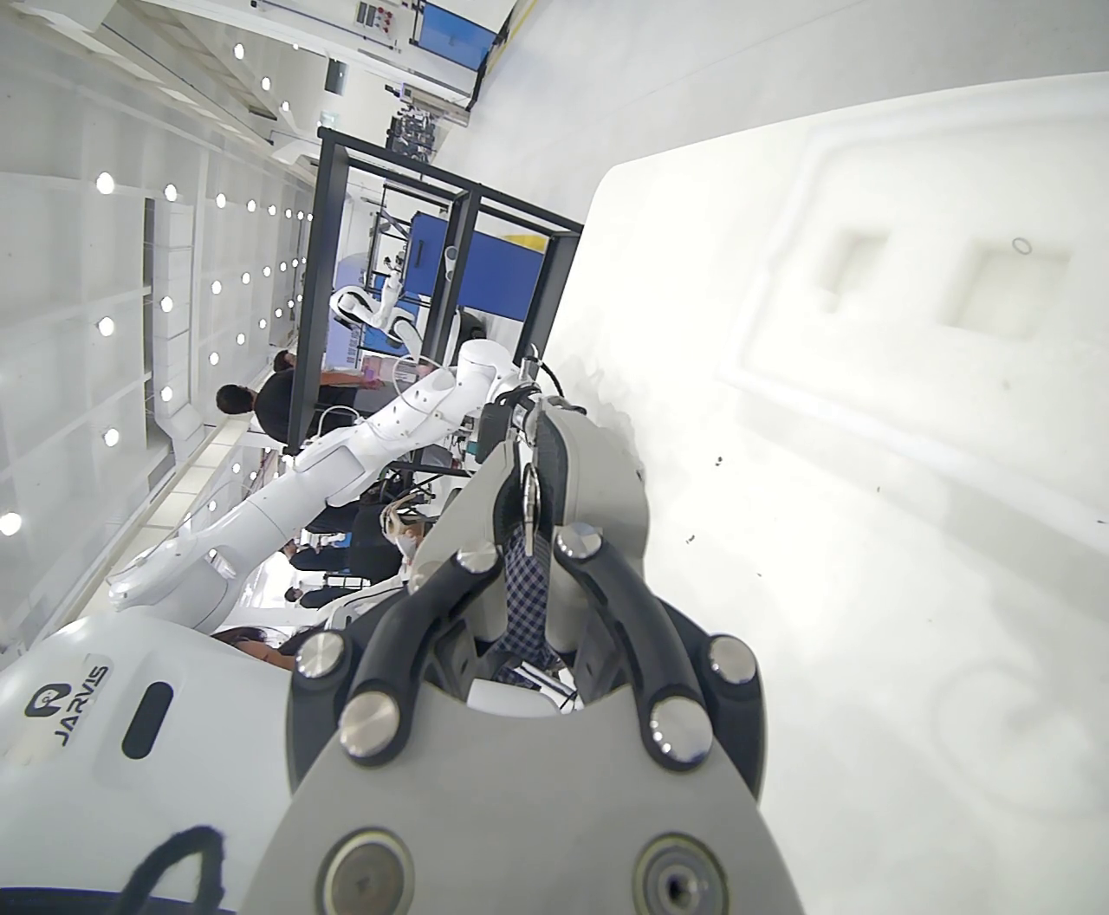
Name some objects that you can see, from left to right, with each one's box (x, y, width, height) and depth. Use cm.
- black metal frame: [287, 127, 296, 327]; 102.3 cm
- blue panel: [405, 213, 138, 108]; 193.8 cm
- blue panel: [418, 4, 78, 67]; 394.6 cm

